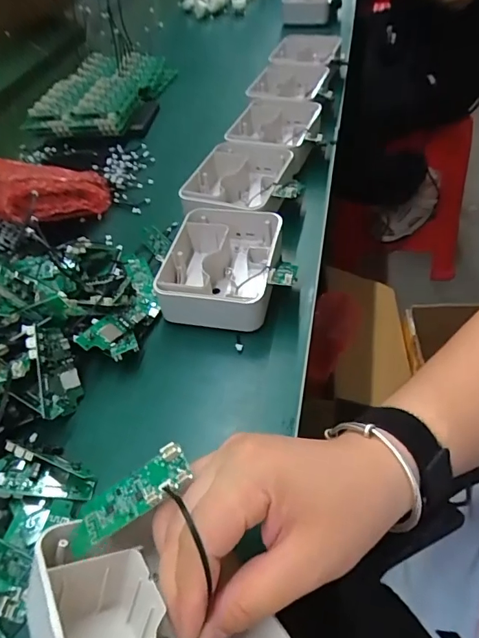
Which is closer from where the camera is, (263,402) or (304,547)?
(304,547)

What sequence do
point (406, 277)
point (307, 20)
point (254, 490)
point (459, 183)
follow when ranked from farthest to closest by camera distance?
1. point (406, 277)
2. point (459, 183)
3. point (307, 20)
4. point (254, 490)

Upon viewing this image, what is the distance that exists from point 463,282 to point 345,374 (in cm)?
80.3

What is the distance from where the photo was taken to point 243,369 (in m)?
0.369

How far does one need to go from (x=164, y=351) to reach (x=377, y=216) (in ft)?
3.287

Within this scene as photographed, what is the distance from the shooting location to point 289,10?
914 mm

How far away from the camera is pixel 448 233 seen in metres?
1.280

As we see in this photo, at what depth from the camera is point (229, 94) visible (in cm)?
105.4

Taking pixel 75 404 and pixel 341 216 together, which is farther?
pixel 341 216

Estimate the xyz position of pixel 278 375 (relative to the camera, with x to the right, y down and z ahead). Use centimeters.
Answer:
(3.1, 4.6, 36.1)

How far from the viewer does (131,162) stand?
23.47 inches

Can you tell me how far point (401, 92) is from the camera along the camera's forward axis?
98.0cm

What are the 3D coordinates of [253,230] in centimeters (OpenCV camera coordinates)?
(1.4, -9.2, 46.1)

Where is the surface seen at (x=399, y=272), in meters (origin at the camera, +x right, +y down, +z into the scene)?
(0.487, -0.141, 1.348)

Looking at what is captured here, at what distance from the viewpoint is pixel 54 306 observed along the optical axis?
355 millimetres

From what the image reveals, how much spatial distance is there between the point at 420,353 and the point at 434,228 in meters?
0.569

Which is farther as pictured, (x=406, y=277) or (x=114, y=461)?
(x=406, y=277)

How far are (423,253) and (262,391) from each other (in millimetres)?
1125

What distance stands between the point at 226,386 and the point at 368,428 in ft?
0.456

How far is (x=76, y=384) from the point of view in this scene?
1.194ft

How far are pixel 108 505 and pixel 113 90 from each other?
64.2cm

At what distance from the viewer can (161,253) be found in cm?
47.0

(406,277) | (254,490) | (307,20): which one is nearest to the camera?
(254,490)
